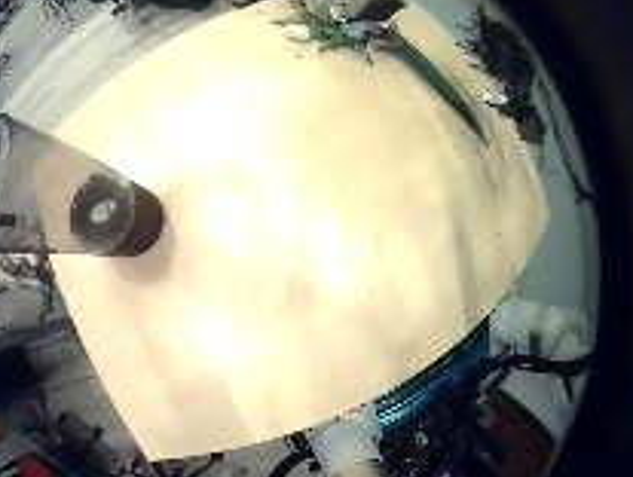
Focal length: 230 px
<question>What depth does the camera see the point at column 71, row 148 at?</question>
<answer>The distance between the lens and the point at column 71, row 148 is 4.8 inches.</answer>
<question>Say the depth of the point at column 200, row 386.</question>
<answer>The image puts the point at column 200, row 386 at a depth of 11.2 inches.</answer>
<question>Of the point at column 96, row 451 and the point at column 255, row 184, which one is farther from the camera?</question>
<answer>Of the point at column 255, row 184 and the point at column 96, row 451, the camera is farther from the point at column 96, row 451.</answer>
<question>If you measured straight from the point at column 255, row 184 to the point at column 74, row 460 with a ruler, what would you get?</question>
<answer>The vector from the point at column 255, row 184 to the point at column 74, row 460 has a length of 88.6 inches.</answer>
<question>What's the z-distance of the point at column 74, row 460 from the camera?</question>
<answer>Seen from the camera, the point at column 74, row 460 lies at a depth of 19.6 inches.</answer>
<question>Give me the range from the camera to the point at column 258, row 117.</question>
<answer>Measured from the camera, the point at column 258, row 117 is 13.7 inches away.</answer>
